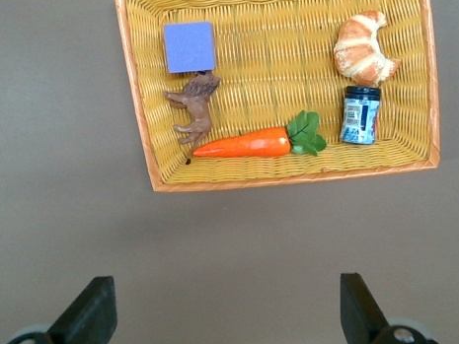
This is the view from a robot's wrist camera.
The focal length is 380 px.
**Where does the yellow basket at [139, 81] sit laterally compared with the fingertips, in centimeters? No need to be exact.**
14 to the left

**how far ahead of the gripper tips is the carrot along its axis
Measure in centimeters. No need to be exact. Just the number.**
39

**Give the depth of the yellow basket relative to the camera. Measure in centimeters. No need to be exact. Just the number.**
50

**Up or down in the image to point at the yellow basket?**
up

